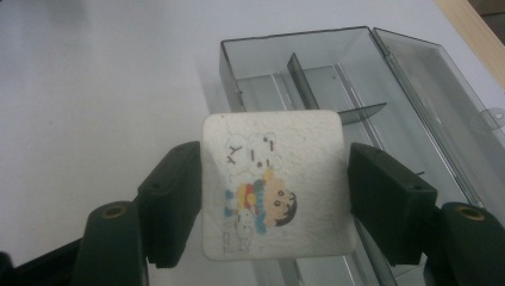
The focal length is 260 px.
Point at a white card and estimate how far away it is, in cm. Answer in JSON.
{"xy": [275, 207], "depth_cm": 8.8}
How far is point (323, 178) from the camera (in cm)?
9.1
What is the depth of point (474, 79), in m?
0.274
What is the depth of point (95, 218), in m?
0.062
